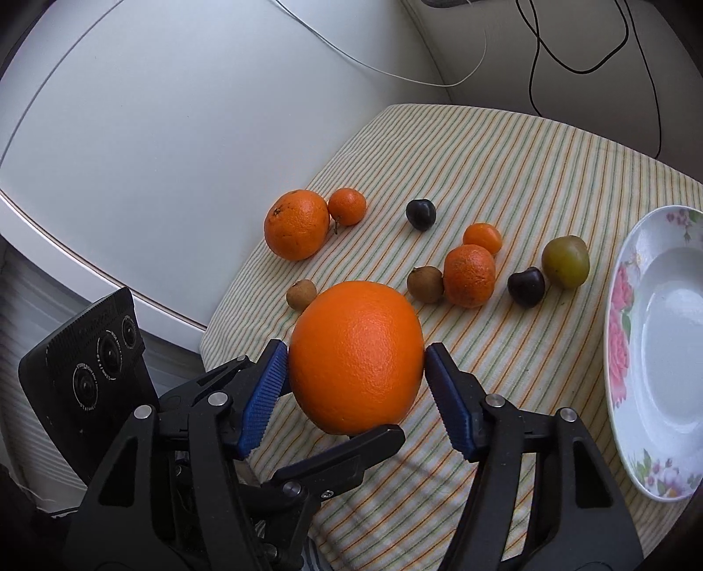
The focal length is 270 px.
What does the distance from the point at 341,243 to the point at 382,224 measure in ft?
0.14

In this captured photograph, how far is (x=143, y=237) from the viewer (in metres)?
0.24

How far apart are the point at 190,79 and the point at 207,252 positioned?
218 millimetres

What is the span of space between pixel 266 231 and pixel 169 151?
0.15 metres

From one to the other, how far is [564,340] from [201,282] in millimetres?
380

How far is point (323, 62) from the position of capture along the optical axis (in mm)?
279

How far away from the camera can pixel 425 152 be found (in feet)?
0.83

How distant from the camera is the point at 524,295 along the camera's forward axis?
0.13 m

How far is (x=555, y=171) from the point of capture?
0.539 feet

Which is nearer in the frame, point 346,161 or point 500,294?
point 500,294

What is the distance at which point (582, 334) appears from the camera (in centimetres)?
11.3

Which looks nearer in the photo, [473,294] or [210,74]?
[473,294]

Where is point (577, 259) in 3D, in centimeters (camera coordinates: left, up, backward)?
(-12.5, 1.0, -11.3)

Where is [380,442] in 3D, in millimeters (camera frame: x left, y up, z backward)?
(-10, -61, -87)

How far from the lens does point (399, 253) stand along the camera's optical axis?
8.38 inches

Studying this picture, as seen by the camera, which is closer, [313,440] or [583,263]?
[583,263]

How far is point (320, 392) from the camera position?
9.6 centimetres

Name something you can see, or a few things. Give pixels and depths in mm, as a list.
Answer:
- big rough-skinned orange [296, 224]: 233 mm
- small mandarin [347, 207]: 242 mm
- medium mandarin [469, 275]: 142 mm
- cloth [505, 145]: 205 mm
- greenish-yellow plum [565, 261]: 118 mm
